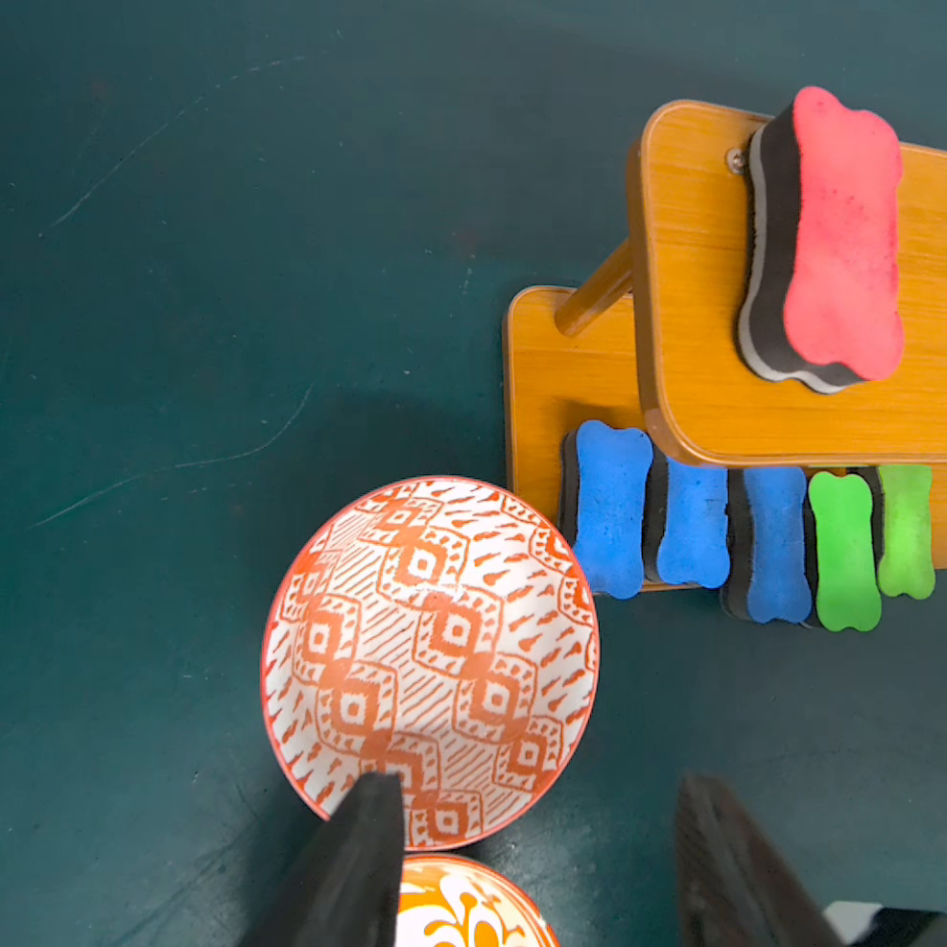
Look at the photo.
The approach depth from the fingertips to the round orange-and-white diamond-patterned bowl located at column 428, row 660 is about 13.6 cm.
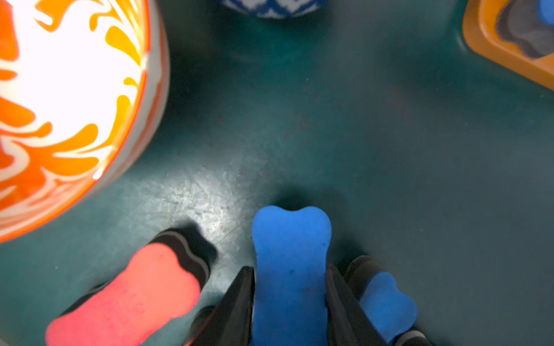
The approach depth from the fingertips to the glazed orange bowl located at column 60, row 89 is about 3.6 cm.
